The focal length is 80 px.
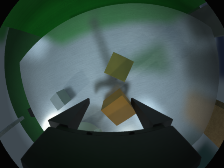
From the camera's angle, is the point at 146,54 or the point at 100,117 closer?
the point at 146,54

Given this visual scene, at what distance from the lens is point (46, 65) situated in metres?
0.158

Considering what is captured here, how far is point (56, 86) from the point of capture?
0.557 ft

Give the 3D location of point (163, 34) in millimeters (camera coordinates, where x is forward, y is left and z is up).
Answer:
(142, -133, 129)

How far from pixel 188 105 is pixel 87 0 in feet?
2.033

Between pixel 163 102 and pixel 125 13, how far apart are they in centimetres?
25.2

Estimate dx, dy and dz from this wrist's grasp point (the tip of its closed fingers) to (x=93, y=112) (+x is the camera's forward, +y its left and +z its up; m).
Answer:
(0.037, 0.042, -0.039)

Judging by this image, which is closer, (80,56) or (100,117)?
(80,56)

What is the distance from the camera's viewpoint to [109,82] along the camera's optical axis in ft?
0.549

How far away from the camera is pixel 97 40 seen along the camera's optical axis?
14.9 centimetres

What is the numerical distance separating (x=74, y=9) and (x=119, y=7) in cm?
29.4

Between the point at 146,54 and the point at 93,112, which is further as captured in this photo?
the point at 93,112

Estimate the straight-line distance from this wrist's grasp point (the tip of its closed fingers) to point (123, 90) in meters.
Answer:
0.042

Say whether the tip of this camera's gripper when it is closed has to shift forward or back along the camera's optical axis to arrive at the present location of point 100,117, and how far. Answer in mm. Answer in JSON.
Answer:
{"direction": "forward", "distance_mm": 40}

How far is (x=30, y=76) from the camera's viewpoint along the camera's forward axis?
0.164 metres

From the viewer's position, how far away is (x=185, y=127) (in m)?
0.207

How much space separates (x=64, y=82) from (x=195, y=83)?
428mm

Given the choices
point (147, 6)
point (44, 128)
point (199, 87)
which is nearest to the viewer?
point (147, 6)

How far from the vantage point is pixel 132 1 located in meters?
0.252

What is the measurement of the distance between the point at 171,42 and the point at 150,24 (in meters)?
0.073

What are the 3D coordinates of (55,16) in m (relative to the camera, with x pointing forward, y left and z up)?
(0.211, 0.291, 0.345)

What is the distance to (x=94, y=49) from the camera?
154 millimetres

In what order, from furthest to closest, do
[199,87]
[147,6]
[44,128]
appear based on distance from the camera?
1. [44,128]
2. [199,87]
3. [147,6]

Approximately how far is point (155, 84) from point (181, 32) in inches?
7.96

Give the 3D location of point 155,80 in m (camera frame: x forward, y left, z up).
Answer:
(0.166, -0.104, 0.008)

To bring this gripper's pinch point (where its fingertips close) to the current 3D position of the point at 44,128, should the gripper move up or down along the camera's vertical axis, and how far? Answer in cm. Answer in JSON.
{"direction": "down", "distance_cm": 16.4}

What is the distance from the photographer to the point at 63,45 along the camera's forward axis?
0.491 ft
